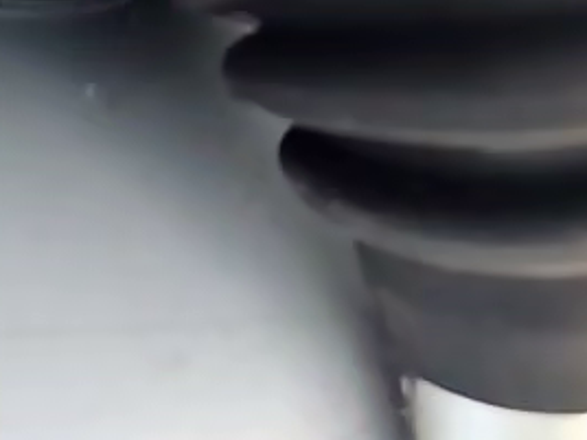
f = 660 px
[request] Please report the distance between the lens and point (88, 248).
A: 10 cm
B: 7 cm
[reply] B: 7 cm
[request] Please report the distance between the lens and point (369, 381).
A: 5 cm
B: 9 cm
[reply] B: 9 cm
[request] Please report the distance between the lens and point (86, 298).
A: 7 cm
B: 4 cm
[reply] A: 7 cm
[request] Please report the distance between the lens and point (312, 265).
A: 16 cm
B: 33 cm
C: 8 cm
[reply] C: 8 cm
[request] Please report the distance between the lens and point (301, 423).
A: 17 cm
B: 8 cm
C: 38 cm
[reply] B: 8 cm
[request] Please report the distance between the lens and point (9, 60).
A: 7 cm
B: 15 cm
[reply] A: 7 cm
